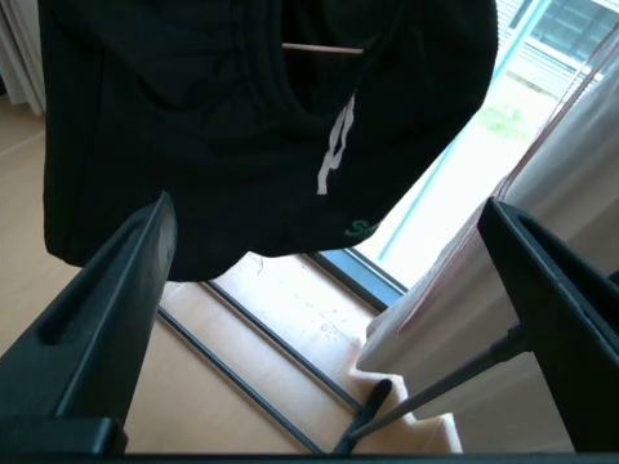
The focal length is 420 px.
How far is the spot at (x=283, y=396) from where the picture was taken?
(A) 204.2 cm
(B) 112.9 cm
Answer: (B)
How far does the camera sit from the spot at (x=18, y=312)?
(A) 106.4 cm
(B) 201.0 cm
Answer: (A)
The spot at (x=341, y=392) — depth?
(A) 75.6 cm
(B) 265.0 cm
(C) 174.5 cm
(D) 114.8 cm
Answer: (D)
Please compare the spot at (x=18, y=231) and the spot at (x=605, y=111) and say which is nearer to the camera.
(A) the spot at (x=605, y=111)
(B) the spot at (x=18, y=231)
Answer: (A)
